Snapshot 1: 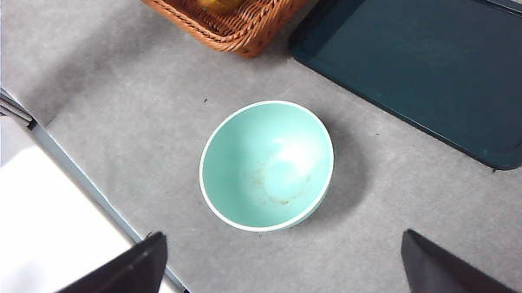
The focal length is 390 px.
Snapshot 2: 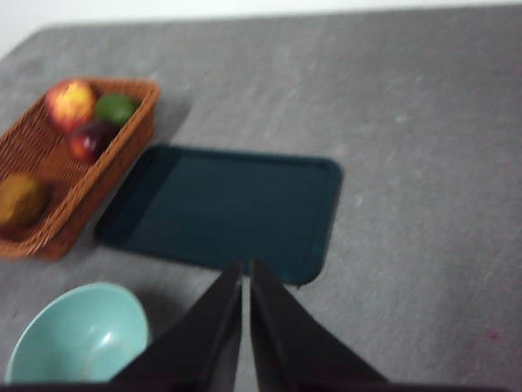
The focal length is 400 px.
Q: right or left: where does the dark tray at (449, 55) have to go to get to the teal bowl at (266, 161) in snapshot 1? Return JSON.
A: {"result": "left"}
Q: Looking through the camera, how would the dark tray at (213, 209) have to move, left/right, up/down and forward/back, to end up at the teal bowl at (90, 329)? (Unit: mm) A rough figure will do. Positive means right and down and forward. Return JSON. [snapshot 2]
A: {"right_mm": -109, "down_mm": 106, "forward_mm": -83}
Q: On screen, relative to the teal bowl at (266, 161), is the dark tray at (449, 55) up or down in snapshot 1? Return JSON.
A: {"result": "up"}
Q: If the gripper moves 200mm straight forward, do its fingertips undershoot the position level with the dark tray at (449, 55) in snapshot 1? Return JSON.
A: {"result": true}
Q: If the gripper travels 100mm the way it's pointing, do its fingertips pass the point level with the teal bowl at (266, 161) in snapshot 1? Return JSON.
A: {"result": false}
